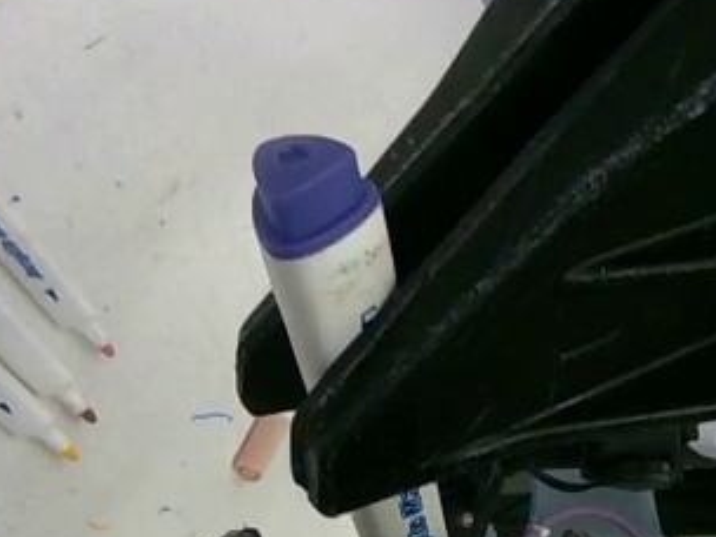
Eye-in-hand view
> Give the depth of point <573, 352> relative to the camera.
It's roughly 10.0 cm from the lens.
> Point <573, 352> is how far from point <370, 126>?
roughly 43.2 cm
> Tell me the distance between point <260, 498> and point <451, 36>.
Around 36.8 cm, point to point.
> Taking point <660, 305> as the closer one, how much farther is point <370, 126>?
by 42.3 cm
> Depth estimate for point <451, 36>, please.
Roughly 64.0 cm from the viewpoint.
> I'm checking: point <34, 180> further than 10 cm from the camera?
Yes.
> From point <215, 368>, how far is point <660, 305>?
29.7 cm or so.
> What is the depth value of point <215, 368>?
It's about 38.1 cm away.
